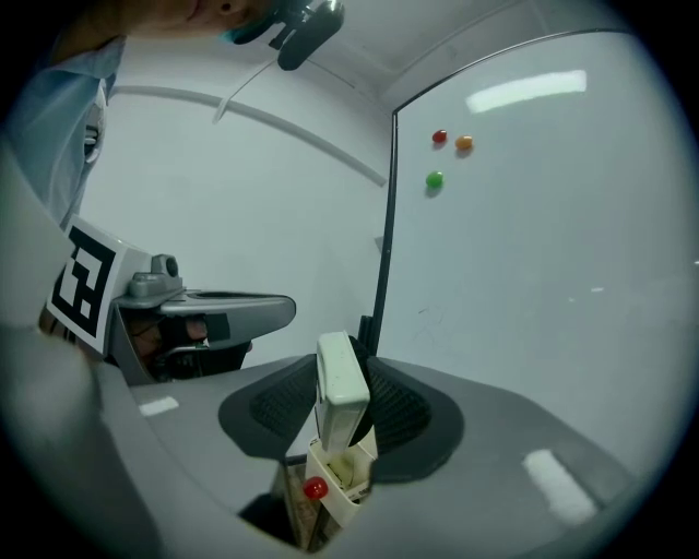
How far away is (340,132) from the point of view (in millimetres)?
966

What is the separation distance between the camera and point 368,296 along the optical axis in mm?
1076

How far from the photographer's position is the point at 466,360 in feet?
0.479

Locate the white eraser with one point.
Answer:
(340, 383)

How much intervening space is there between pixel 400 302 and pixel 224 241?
0.797 meters

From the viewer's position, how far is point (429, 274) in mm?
208

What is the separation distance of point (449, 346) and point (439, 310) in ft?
0.147

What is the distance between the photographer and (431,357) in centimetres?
17.9

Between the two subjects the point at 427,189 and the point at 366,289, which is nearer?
the point at 427,189

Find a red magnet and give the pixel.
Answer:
(314, 489)

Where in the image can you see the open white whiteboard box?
(335, 480)

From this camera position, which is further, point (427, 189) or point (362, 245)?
point (362, 245)

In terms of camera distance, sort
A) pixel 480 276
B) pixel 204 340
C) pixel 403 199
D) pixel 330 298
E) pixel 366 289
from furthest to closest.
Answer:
1. pixel 366 289
2. pixel 330 298
3. pixel 403 199
4. pixel 480 276
5. pixel 204 340

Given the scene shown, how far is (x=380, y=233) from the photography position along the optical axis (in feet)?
3.668

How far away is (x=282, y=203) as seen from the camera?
2.651 feet

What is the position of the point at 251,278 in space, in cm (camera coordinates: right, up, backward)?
(-45.5, -0.9, -71.4)

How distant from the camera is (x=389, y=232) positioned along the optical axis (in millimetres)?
284

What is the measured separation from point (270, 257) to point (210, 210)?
377 millimetres

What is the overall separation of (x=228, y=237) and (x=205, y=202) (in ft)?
0.712

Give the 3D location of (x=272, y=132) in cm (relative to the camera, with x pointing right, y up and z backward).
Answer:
(-46.8, 89.2, -77.1)
